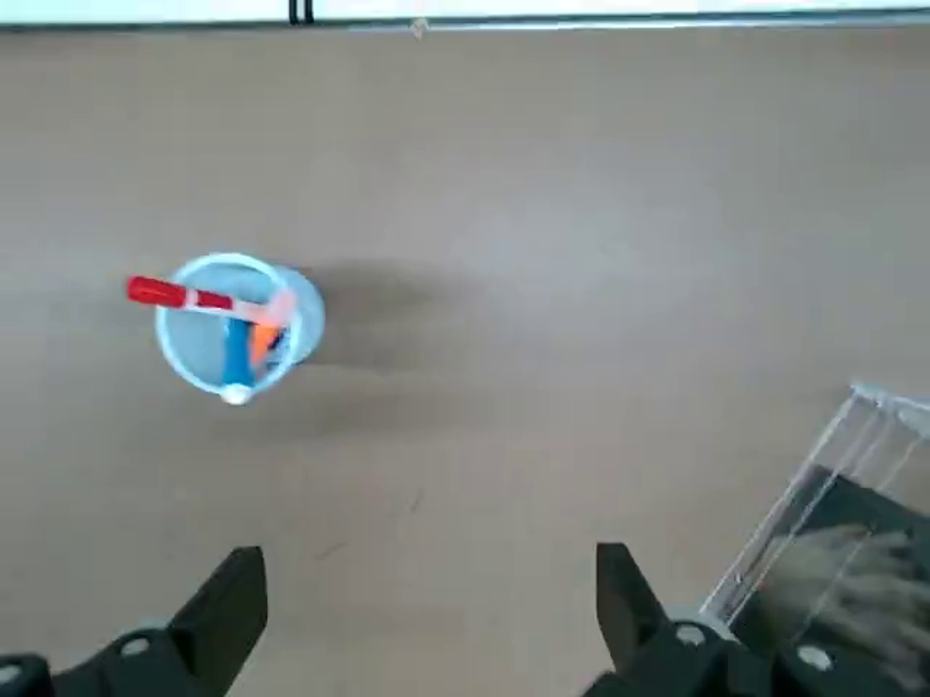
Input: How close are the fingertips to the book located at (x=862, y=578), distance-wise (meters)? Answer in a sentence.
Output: The straight-line distance between the gripper tips and the book located at (x=862, y=578) is 0.400 m.
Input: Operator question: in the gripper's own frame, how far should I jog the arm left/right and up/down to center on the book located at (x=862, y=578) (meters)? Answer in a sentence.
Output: The alignment correction needed for the book located at (x=862, y=578) in the end effector's frame is 0.293 m right and 0.138 m down.
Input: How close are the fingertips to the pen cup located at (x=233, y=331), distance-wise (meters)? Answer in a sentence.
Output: The straight-line distance between the gripper tips and the pen cup located at (x=233, y=331) is 0.282 m.
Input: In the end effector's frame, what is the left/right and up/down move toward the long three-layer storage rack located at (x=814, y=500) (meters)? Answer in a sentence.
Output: To center the long three-layer storage rack located at (x=814, y=500) on the tool axis, the gripper moves 0.297 m right and 0.105 m down.
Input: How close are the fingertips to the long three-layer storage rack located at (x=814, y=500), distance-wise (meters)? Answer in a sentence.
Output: The straight-line distance between the gripper tips and the long three-layer storage rack located at (x=814, y=500) is 0.435 m.
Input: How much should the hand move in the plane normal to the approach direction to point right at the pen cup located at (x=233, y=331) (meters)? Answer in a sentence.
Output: To center the pen cup located at (x=233, y=331) on the tool axis, the gripper moves 0.152 m left and 0.041 m up.
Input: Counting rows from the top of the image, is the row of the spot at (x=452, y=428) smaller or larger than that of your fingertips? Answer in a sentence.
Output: The row number is smaller for the spot at (x=452, y=428).
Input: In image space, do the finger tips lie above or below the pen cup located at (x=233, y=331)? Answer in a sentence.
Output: The finger tips appear below the pen cup located at (x=233, y=331) in the picture.
